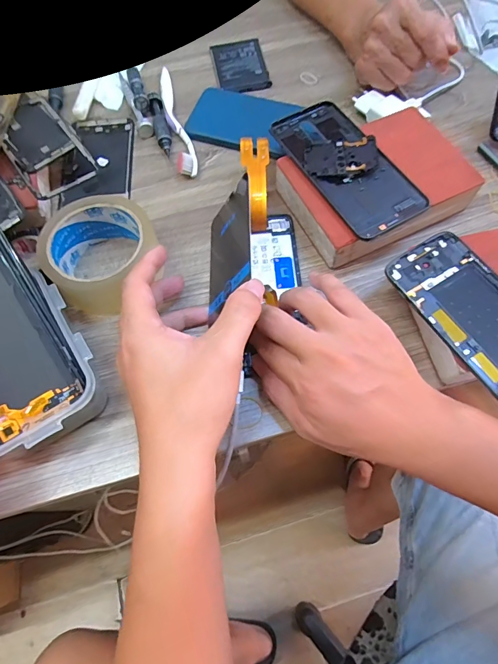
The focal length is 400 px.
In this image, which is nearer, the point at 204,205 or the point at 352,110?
the point at 204,205

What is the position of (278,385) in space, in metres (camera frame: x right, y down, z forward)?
(0.023, 0.041, 0.306)

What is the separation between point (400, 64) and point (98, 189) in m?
0.343

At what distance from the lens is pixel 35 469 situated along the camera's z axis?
1.039 feet

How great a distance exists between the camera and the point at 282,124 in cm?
39.9

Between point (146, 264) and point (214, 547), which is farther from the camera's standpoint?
point (146, 264)

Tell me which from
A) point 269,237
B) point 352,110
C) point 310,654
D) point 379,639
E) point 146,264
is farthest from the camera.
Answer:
point 310,654

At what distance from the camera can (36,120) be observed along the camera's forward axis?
416mm

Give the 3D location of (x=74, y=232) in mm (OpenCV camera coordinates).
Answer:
(-162, -92, 370)

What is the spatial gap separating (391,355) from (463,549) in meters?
0.308

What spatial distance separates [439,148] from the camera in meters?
0.388

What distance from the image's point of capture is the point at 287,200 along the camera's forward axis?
40.4cm

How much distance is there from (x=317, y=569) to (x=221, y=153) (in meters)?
0.904

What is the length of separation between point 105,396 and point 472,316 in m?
0.304

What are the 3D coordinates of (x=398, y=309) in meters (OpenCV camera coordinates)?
(0.134, -0.020, 0.357)

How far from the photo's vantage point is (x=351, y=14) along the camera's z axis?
46.1 cm

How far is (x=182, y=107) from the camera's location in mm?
463

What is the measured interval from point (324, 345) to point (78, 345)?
0.186 m

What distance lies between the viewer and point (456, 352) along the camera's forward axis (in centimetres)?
29.9

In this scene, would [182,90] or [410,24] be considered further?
[182,90]

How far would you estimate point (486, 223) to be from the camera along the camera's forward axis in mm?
396

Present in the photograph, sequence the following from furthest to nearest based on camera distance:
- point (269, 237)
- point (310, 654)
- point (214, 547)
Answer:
point (310, 654) → point (269, 237) → point (214, 547)

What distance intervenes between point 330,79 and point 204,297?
12.85 inches
